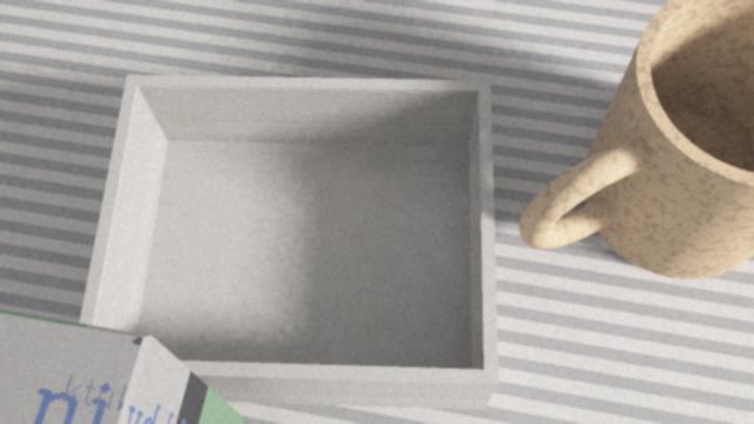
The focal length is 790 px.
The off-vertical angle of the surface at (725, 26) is 0 degrees.
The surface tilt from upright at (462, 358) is 90 degrees.
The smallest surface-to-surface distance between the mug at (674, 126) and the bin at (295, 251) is 0.8 centimeters.
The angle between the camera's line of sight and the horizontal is 66 degrees.
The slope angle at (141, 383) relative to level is 89 degrees.
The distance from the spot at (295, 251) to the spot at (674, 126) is 13.9 centimeters.
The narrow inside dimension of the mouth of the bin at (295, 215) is 9.6 centimeters.
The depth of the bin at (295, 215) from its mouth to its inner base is 4.0 centimeters.
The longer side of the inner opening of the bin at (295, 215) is 11.9 centimeters.
